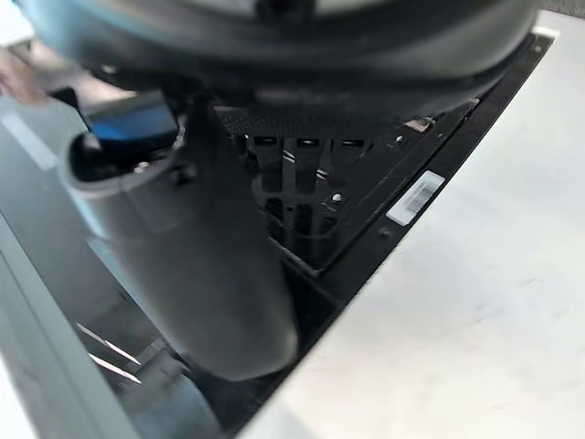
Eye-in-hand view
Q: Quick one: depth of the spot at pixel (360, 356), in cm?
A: ~13.3 centimeters
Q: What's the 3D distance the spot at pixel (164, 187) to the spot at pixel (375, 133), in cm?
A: ~5.1 centimeters
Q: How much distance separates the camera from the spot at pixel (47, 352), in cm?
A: ~12.6 centimeters
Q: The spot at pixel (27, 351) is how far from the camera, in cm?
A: ~12.7 centimeters
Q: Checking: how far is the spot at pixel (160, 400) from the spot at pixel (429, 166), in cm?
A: ~21.5 centimeters
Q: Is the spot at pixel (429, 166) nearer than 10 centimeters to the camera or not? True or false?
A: false
